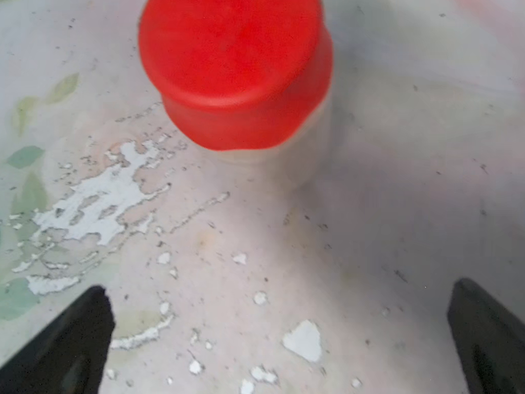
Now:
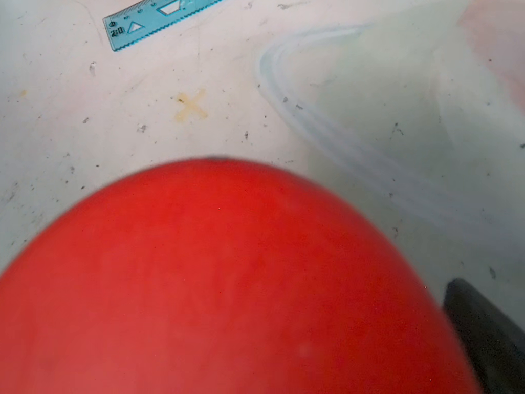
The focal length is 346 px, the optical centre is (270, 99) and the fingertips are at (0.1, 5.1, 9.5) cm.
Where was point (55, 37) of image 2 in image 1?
out of view
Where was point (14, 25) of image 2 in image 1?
out of view
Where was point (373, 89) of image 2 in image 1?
out of view
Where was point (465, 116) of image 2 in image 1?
out of view
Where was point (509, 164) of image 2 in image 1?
[431, 26]
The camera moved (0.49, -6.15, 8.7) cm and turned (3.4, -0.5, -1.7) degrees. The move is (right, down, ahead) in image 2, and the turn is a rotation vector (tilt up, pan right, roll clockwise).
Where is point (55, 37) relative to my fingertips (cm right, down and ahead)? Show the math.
Same point in image 1: out of view, so can't triangulate
Estimated depth ≈ 23.7 cm
Right of the camera ≈ -14.8 cm
Down from the camera ≈ -4.0 cm
Offset = (right, down, depth) - fingertips = (-14.8, -4.0, 23.7) - (0.1, 5.1, 9.5) = (-14.9, -9.1, 14.2) cm
Is that point where the fingertips would close? no
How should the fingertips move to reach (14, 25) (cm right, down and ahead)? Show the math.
Same point in image 1: out of view, so can't triangulate
Estimated depth ≈ 24.7 cm
Right of the camera ≈ -18.4 cm
Down from the camera ≈ -5.0 cm
Offset = (right, down, depth) - fingertips = (-18.4, -5.0, 24.7) - (0.1, 5.1, 9.5) = (-18.5, -10.1, 15.2) cm
Is that point where the fingertips would close? no
